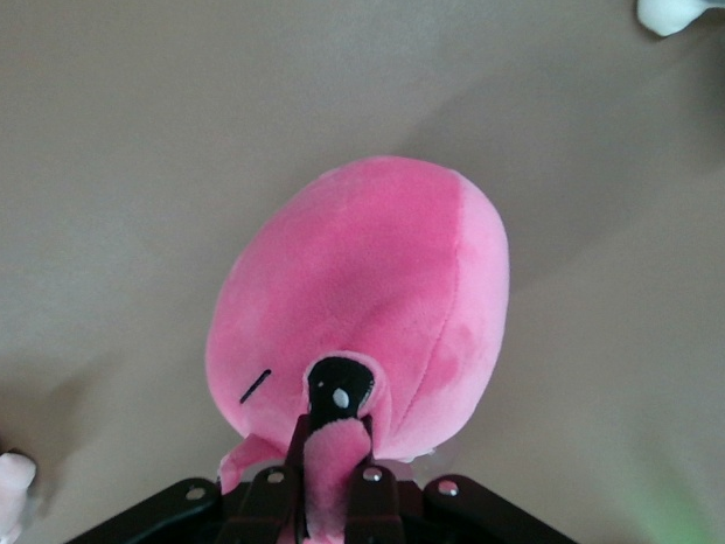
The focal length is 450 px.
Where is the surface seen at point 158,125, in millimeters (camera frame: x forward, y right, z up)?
(344, -156, 112)

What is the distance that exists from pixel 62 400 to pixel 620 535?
1.928 ft

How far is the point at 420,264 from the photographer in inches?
7.15

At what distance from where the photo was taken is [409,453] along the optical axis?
0.569ft

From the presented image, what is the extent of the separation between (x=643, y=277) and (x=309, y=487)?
1.145 feet

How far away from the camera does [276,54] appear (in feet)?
1.057

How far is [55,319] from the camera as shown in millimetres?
410

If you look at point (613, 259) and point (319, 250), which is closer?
point (319, 250)

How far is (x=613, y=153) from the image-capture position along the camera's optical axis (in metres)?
0.333

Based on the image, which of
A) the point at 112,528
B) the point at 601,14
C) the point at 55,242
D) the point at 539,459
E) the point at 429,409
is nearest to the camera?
the point at 112,528

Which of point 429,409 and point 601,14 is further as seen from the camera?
point 601,14

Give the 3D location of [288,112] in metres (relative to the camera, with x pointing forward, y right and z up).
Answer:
(0.336, -0.055, 0.118)

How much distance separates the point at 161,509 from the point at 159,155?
31.0 cm

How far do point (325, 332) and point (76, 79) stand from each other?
30.6 cm

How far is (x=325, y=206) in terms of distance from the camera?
7.62 inches

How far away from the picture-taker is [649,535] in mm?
465

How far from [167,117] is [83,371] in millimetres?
259

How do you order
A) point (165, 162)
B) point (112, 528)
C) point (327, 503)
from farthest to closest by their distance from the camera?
point (165, 162) → point (327, 503) → point (112, 528)

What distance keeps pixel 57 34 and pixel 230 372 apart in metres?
0.300

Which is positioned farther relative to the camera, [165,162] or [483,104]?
[165,162]

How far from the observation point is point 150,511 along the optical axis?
10.2cm

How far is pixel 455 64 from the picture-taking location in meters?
0.318

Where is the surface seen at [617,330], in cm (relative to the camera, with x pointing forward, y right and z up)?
(38.4, 21.9, -5.1)
